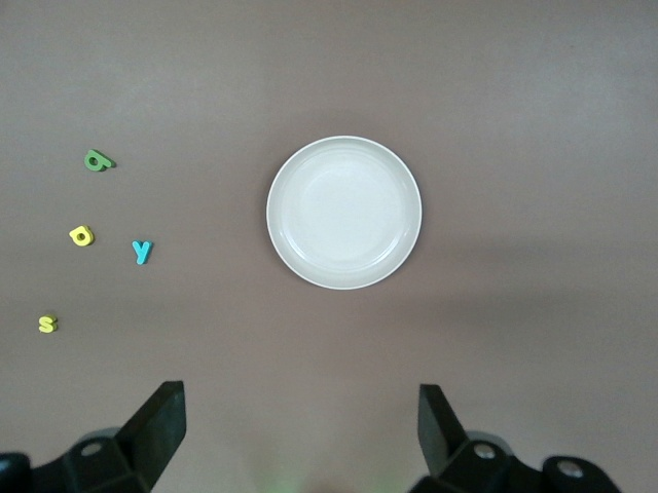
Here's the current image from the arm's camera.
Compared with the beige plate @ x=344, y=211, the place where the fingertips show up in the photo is lower.
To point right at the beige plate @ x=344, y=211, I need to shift 3 cm right and 7 cm up.
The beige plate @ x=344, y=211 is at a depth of 53 cm.
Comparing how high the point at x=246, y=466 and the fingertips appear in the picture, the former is lower.
